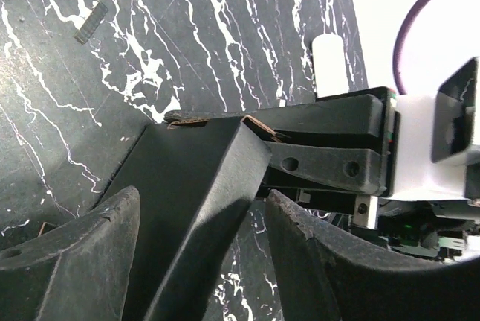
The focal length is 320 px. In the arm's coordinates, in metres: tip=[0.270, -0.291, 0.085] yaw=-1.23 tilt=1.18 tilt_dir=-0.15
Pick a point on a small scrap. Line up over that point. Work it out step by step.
Small scrap: pixel (83, 34)
Going straight down, the gripper lands at: (198, 191)
Offset right in the picture ≈ -0.024 m
Offset up in the picture ≈ 0.087 m
Picture right, in the arm's axes = (cos(yaw), sin(yaw)) = (cos(-1.23), sin(-1.23)) = (0.334, -0.942)
Picture up, in the arm's axes = (-sin(yaw), cos(yaw)) = (0.942, 0.334)
Move = offset right · picture right + offset up · picture up = -0.024 · (0.334, -0.942) + 0.087 · (0.942, 0.334) = (0.074, 0.052) m
New position = tip + move = (0.270, -0.291) + (0.074, 0.052) = (0.344, -0.239) m
Length of the move = √(0.074² + 0.052²) = 0.090 m
Lined up before the move (within 0.02 m)? 0.090 ≥ 0.02, so no
